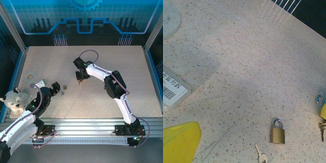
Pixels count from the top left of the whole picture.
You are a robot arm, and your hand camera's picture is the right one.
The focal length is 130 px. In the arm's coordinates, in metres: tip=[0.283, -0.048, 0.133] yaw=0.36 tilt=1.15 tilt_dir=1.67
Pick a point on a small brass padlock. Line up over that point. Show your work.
Small brass padlock: at (278, 132)
Where the gripper would land: (221, 149)
Offset right in the picture ~ 0.088 m
Offset up in the picture ~ 0.031 m
Picture right, in the arm's axes = (cos(yaw), sin(yaw)) = (cos(0.36), sin(0.36)) = (0.936, 0.352)
Picture up, in the arm's axes = (-sin(yaw), cos(yaw)) = (-0.352, 0.936)
Move = offset right * picture right + offset up * picture up = 0.088 * (0.936, 0.352) + 0.031 * (-0.352, 0.936) = (0.071, 0.060) m
Goal = tip + move = (0.283, -0.048) + (0.071, 0.060) = (0.354, 0.012) m
Length of the move = sqrt(0.071**2 + 0.060**2) = 0.093 m
Lined up before the move (within 0.02 m)? 0.093 >= 0.02, so no
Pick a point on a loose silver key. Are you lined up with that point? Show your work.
Loose silver key: at (261, 156)
Where the gripper would land: (221, 149)
Offset right in the picture ~ 0.061 m
Offset up in the picture ~ -0.006 m
Picture right, in the arm's axes = (cos(yaw), sin(yaw)) = (cos(0.36), sin(0.36)) = (0.936, 0.352)
Picture up, in the arm's axes = (-sin(yaw), cos(yaw)) = (-0.352, 0.936)
Move = offset right * picture right + offset up * picture up = 0.061 * (0.936, 0.352) + (-0.006) * (-0.352, 0.936) = (0.059, 0.016) m
Goal = tip + move = (0.283, -0.048) + (0.059, 0.016) = (0.342, -0.032) m
Length of the move = sqrt(0.059**2 + 0.016**2) = 0.061 m
Lined up (within 0.02 m)? 0.061 >= 0.02, so no
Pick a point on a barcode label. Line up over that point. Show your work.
Barcode label: at (168, 90)
Where the gripper would land: (221, 149)
Offset right in the picture ~ -0.087 m
Offset up in the picture ~ 0.062 m
Picture right, in the arm's axes = (cos(yaw), sin(yaw)) = (cos(0.36), sin(0.36)) = (0.936, 0.352)
Picture up, in the arm's axes = (-sin(yaw), cos(yaw)) = (-0.352, 0.936)
Move = offset right * picture right + offset up * picture up = -0.087 * (0.936, 0.352) + 0.062 * (-0.352, 0.936) = (-0.103, 0.027) m
Goal = tip + move = (0.283, -0.048) + (-0.103, 0.027) = (0.180, -0.021) m
Length of the move = sqrt((-0.103)**2 + 0.027**2) = 0.106 m
Lined up before the move (within 0.02 m)? 0.106 >= 0.02, so no
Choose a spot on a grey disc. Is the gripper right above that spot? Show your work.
Grey disc: at (163, 15)
Where the gripper would land: (221, 149)
Offset right in the picture ~ -0.145 m
Offset up in the picture ~ 0.204 m
Picture right, in the arm's axes = (cos(yaw), sin(yaw)) = (cos(0.36), sin(0.36)) = (0.936, 0.352)
Picture up, in the arm's axes = (-sin(yaw), cos(yaw)) = (-0.352, 0.936)
Move = offset right * picture right + offset up * picture up = -0.145 * (0.936, 0.352) + 0.204 * (-0.352, 0.936) = (-0.208, 0.140) m
Goal = tip + move = (0.283, -0.048) + (-0.208, 0.140) = (0.075, 0.092) m
Length of the move = sqrt((-0.208)**2 + 0.140**2) = 0.251 m
Lined up (within 0.02 m)? 0.251 >= 0.02, so no
